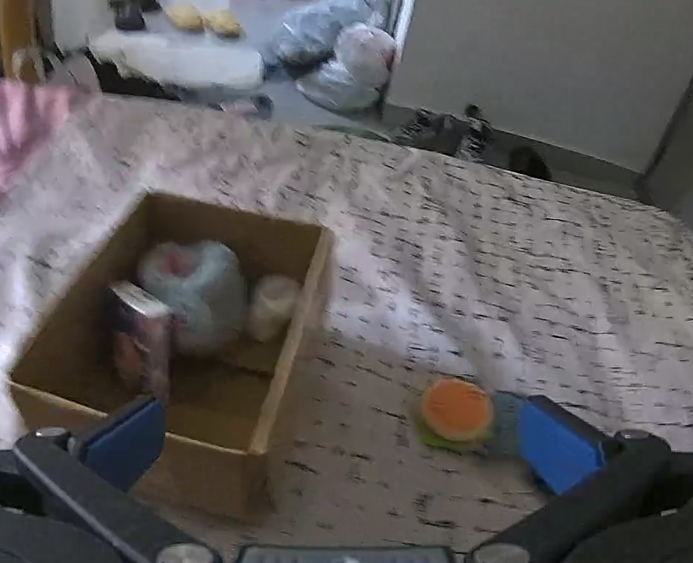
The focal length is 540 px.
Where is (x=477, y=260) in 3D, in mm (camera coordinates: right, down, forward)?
(140, -23, 567)

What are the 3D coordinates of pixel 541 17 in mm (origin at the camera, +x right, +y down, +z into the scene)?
(568, -763, 1367)

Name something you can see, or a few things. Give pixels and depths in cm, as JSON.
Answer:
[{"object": "small printed carton", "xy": [138, 341], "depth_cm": 34.3}]

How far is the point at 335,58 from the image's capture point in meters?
1.639

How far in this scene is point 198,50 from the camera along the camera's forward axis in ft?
5.916

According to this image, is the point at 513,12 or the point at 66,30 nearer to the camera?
the point at 513,12

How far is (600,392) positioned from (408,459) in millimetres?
216

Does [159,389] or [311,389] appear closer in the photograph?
[159,389]

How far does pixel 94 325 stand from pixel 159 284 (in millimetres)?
58

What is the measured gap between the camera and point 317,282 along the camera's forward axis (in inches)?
14.05

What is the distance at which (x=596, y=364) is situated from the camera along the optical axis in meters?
0.490

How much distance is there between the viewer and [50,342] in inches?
12.01

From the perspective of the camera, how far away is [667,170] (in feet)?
5.012

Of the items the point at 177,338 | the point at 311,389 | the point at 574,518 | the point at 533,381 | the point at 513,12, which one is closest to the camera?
the point at 574,518

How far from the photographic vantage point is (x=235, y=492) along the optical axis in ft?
0.891

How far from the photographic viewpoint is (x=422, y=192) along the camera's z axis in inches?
24.88

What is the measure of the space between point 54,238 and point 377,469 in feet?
1.240

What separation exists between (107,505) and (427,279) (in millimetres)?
480
